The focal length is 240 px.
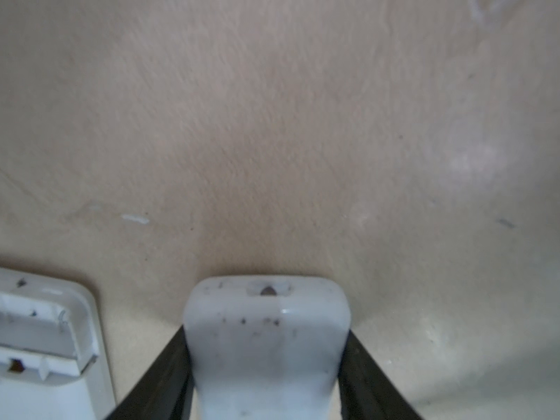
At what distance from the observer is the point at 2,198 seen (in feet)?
0.217

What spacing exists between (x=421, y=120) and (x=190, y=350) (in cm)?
8.8

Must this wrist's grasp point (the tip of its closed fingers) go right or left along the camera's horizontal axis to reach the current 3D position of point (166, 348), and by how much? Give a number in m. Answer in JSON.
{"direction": "left", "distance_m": 0.031}

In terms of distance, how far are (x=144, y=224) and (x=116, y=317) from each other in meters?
0.041

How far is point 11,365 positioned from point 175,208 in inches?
3.21

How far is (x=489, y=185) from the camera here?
6.6 centimetres

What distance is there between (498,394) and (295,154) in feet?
0.393

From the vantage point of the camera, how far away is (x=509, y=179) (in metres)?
0.065

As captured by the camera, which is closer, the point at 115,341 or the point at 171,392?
the point at 171,392

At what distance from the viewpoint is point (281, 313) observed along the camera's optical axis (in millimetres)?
71

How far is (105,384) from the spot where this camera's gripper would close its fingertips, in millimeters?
68

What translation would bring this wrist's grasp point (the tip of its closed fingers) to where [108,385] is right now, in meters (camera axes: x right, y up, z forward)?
(-0.065, -0.021, 0.002)

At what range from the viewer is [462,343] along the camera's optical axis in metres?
0.089

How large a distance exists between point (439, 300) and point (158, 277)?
9.3 centimetres

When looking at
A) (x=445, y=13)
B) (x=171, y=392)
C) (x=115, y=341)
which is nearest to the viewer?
(x=445, y=13)

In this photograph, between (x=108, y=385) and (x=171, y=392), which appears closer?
(x=171, y=392)

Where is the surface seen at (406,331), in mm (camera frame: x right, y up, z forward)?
(44, -39, 87)

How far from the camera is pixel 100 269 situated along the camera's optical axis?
76mm

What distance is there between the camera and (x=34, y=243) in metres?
0.073

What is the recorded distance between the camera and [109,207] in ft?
0.222

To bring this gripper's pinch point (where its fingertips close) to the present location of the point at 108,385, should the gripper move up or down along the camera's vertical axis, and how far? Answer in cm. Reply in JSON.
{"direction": "down", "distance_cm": 2.2}

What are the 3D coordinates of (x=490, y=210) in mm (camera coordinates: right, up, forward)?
(58, 0, 69)

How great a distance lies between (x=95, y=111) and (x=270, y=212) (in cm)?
5.2

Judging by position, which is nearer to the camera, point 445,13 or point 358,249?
point 445,13

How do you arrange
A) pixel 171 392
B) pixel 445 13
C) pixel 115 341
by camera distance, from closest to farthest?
pixel 445 13, pixel 171 392, pixel 115 341

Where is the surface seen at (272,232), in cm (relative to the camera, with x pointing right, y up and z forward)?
(-0.3, -0.6, 7.1)

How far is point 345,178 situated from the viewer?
6.4 cm
